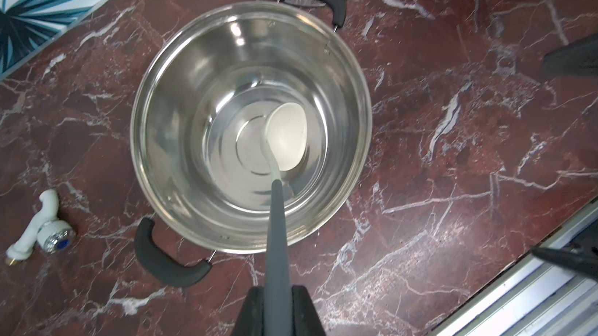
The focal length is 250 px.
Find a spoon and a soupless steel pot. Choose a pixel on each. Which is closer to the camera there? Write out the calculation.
Spoon: at (277, 203), depth ≈ 14.6 cm
Soupless steel pot: at (191, 52), depth ≈ 30.2 cm
Compare the depths: 14.6 < 30.2
Answer: spoon
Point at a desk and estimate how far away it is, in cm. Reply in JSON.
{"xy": [457, 175], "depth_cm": 34.0}
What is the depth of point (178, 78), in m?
0.306
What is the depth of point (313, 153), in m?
0.363
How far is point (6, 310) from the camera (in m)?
0.372
